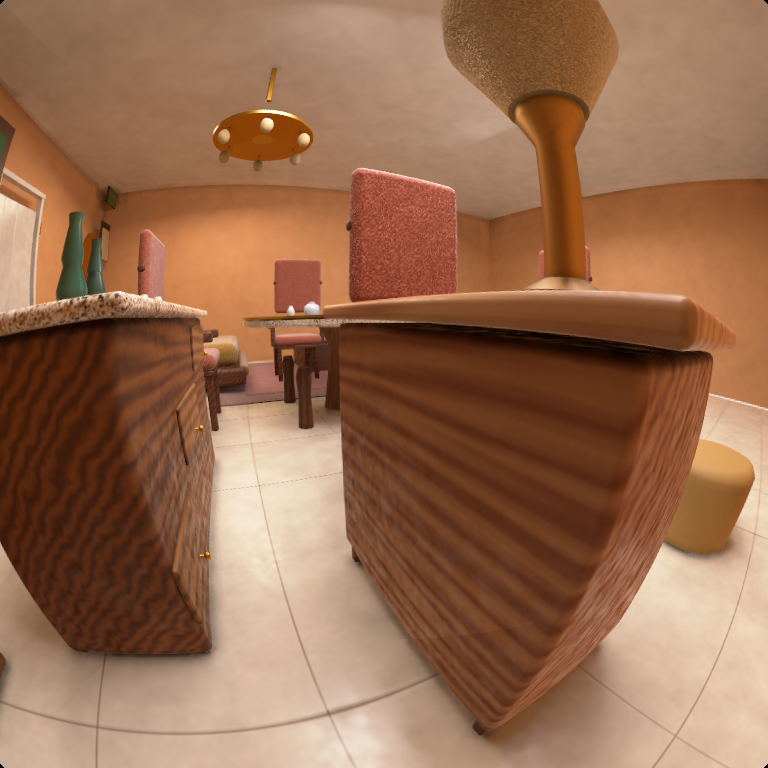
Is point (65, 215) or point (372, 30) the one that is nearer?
point (372, 30)

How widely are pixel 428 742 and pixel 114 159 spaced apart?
5.89m

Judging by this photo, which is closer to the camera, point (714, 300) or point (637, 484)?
point (637, 484)

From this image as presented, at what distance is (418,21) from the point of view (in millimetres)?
1388

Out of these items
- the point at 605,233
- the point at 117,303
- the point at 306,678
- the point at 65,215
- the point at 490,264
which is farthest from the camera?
the point at 490,264

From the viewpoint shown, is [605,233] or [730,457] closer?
[730,457]

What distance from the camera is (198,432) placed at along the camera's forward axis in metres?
1.16

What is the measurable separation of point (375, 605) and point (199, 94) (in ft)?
13.95

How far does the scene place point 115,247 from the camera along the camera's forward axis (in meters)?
3.92

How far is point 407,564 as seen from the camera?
55.8 centimetres

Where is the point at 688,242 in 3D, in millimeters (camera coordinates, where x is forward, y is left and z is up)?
(3039, -4604, 2139)

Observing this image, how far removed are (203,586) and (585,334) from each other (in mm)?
983

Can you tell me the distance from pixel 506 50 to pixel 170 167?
548.4 centimetres

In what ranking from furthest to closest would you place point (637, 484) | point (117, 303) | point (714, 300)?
point (714, 300) → point (117, 303) → point (637, 484)

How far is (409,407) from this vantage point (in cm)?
50.7

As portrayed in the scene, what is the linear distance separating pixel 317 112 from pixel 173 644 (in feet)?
14.55

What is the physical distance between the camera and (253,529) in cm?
106.9

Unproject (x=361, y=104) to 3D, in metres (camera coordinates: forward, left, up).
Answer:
(2.692, 0.252, 3.124)

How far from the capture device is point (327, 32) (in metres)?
1.50

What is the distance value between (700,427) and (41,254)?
17.014 feet

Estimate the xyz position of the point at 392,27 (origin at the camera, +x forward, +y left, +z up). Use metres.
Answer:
(1.474, -0.068, 2.862)

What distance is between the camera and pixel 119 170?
116.77 inches

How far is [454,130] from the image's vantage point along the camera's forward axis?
320.0 cm
